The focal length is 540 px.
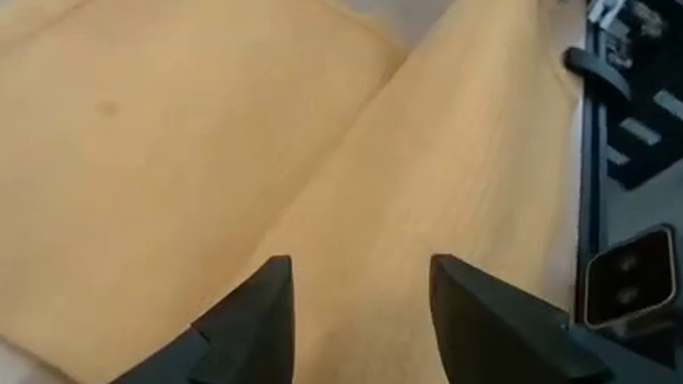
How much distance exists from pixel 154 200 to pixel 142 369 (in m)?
0.16

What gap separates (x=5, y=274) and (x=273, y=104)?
14.6 cm

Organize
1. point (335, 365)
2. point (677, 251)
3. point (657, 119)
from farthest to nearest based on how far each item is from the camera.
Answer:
1. point (657, 119)
2. point (677, 251)
3. point (335, 365)

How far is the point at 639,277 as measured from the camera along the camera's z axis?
0.804 ft

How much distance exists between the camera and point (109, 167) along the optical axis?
20.7cm

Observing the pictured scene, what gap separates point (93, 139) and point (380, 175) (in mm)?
116

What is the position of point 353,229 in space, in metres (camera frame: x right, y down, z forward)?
(0.004, 0.013, 0.182)

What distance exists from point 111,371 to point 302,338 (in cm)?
6.6

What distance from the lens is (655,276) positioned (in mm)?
239

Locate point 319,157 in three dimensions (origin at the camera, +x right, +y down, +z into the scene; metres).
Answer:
(-0.011, -0.017, 0.264)

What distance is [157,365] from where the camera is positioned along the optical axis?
61 millimetres

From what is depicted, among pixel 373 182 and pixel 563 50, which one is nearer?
pixel 373 182

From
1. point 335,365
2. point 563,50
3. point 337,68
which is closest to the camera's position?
point 335,365

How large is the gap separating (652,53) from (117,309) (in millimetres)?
641

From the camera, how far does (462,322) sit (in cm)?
8.8

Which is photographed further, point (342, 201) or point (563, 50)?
point (563, 50)

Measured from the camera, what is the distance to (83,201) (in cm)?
19.4

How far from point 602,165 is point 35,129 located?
33.5cm

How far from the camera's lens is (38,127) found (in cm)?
20.0

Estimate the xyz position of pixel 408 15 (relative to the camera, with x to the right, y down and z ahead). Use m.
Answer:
(0.046, -0.123, 0.374)

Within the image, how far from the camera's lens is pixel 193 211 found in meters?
0.22

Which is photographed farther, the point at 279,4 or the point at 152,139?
the point at 279,4

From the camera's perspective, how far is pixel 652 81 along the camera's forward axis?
0.64m
